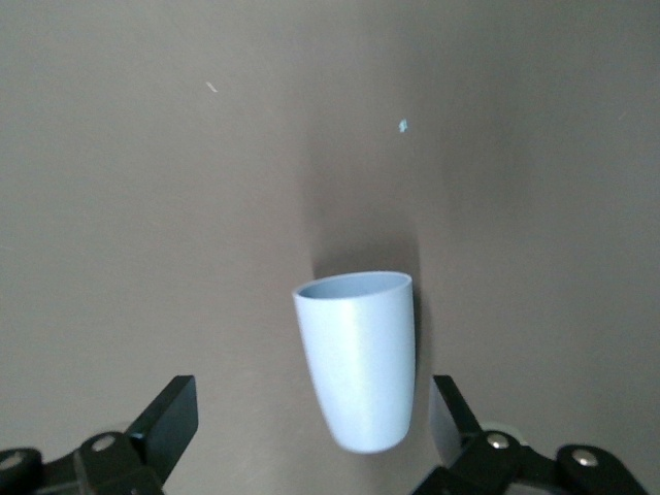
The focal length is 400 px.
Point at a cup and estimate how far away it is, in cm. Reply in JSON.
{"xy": [356, 320], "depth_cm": 24.4}
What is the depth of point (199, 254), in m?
0.317
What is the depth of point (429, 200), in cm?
31.4
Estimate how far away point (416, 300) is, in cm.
31.4
